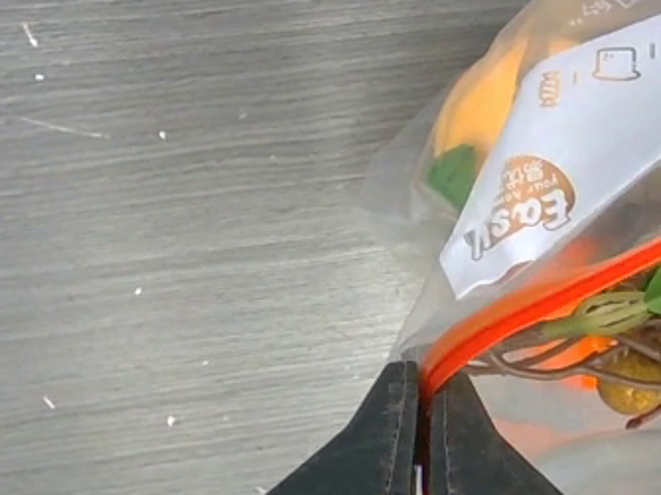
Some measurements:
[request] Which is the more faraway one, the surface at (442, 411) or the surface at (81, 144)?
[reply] surface at (81, 144)
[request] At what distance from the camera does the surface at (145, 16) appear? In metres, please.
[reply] 0.353
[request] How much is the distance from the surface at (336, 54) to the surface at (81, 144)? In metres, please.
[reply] 0.120
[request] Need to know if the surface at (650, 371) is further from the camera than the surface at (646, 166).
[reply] Yes
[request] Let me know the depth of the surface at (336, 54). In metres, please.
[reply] 0.356
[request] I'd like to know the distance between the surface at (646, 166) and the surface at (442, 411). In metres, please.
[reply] 0.066
